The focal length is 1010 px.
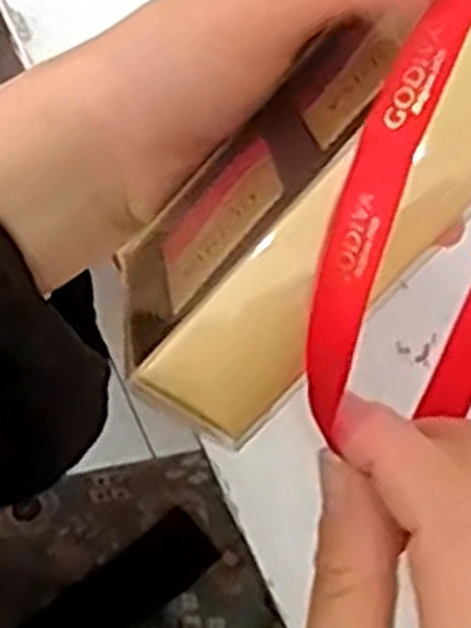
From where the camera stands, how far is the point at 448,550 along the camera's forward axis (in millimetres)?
212

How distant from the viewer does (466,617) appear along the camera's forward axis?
21.0 centimetres

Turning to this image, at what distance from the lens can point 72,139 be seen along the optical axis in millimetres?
247

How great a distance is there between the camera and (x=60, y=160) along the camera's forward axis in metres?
0.251

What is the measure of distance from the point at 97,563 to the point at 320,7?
35.3 cm

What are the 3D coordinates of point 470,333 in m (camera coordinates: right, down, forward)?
(0.058, 0.004, 0.254)

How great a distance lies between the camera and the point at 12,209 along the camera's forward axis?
0.852 ft

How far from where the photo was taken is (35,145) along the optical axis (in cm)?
24.9

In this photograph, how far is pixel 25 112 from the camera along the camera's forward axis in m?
0.246

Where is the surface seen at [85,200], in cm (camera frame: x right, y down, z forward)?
(-3.9, -2.9, 26.0)

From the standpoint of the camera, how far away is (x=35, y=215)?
261 millimetres

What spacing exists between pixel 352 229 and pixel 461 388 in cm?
7.8

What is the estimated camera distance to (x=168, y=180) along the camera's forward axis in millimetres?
251

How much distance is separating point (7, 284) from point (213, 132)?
77mm

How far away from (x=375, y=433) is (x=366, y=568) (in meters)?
0.030

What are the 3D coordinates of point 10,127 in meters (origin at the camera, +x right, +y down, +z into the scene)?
(-0.056, -0.047, 0.248)
